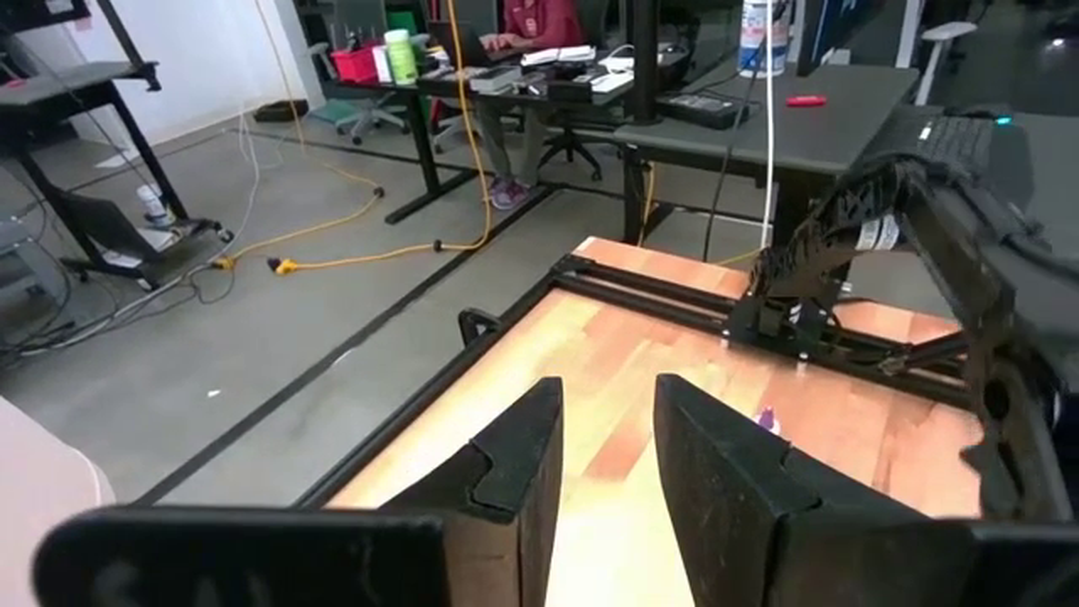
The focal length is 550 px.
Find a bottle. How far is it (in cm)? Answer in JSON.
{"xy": [159, 213], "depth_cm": 316.4}
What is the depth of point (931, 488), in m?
0.58
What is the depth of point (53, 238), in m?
3.17
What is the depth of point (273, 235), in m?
3.21
